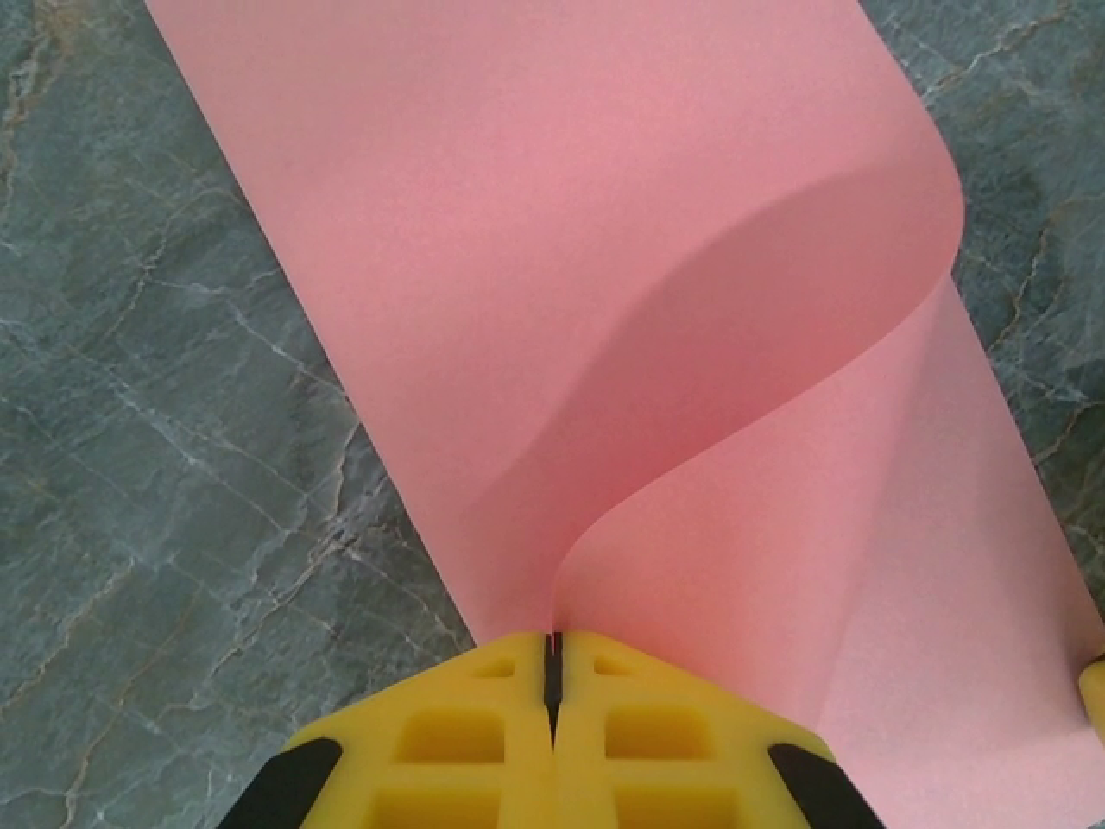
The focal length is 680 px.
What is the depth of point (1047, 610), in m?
0.113
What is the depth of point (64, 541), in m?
0.105
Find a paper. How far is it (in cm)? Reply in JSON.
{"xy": [615, 254], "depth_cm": 10.4}
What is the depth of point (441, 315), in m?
0.104
